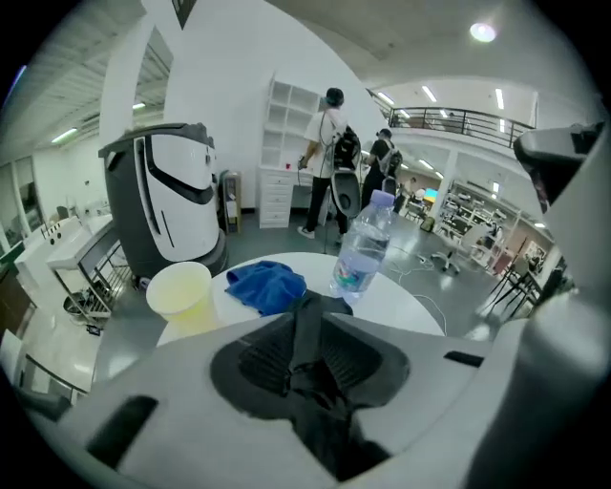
How much greater is the camera distance to the point at column 355, row 122 than to the point at column 229, row 180?
(A) 2.5 ft
(B) 3.5 ft
(A)
Is distance camera to the blue cloth @ column 266, row 286 smaller than 0.6 ft?
(A) No
(B) Yes
(A)
The point at column 269, row 168 — depth?
(A) 4.9 ft
(B) 14.0 ft
(C) 8.3 ft
(A)
Report the depth value at the point at column 208, row 122.
(A) 8.7 ft
(B) 17.6 ft
(C) 4.3 ft
(D) 35.6 ft
(C)
Compute the depth of the point at column 264, row 174 in camera coordinates.
(A) 4.9 ft
(B) 2.6 ft
(A)
